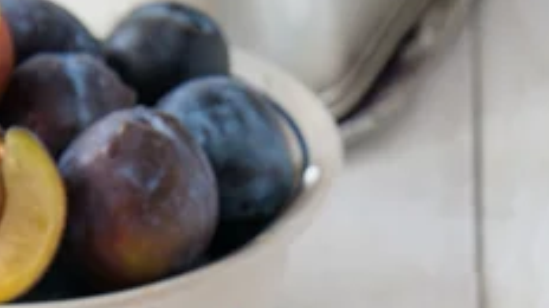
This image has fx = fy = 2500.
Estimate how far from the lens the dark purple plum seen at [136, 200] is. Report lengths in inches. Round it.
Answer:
23 inches
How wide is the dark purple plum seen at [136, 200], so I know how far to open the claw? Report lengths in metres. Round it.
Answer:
0.04 metres
